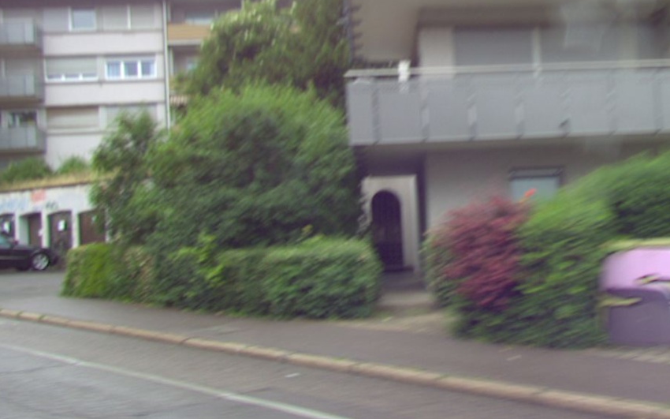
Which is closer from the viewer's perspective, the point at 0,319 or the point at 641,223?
the point at 641,223

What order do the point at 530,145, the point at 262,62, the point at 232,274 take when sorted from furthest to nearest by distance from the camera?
1. the point at 262,62
2. the point at 530,145
3. the point at 232,274

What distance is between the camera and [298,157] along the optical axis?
16276 millimetres

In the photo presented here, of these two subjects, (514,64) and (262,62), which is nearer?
(514,64)

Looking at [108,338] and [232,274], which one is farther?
[232,274]

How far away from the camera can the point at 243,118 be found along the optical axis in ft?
44.9

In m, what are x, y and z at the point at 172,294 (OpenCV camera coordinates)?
(-2.84, 1.47, 14.48)

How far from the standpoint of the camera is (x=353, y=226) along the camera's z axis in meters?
17.2

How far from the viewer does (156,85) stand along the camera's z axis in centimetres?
4683

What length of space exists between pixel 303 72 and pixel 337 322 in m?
15.8

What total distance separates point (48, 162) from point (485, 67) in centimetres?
3654

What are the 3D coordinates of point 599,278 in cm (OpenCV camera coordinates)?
(311, 79, 894)

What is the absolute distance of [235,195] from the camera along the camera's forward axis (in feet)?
45.3

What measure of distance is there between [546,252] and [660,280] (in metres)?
1.35

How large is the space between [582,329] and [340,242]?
7081 mm

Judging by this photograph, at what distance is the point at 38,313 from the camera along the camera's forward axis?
1565 cm

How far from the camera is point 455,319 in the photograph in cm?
983

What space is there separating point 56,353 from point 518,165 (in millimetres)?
8956

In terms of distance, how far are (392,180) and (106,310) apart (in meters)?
7.26

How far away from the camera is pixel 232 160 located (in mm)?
14041

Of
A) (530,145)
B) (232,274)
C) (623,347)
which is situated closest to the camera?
(623,347)

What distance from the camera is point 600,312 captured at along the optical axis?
9.27 meters

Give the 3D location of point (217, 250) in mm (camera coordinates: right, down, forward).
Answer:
(-1973, 696, 13972)
